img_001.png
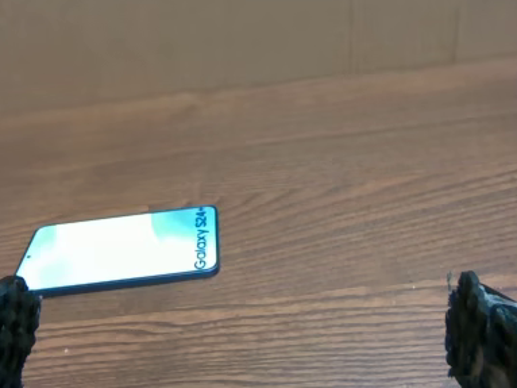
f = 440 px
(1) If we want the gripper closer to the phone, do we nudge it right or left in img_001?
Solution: left
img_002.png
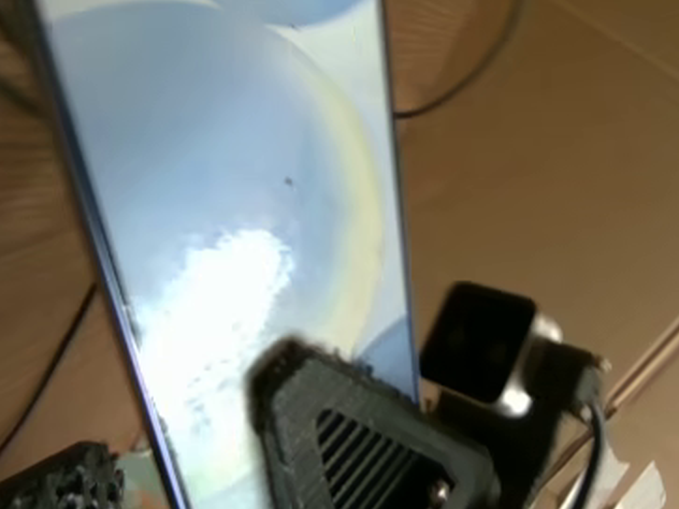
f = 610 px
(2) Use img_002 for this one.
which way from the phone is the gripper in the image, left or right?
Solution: right
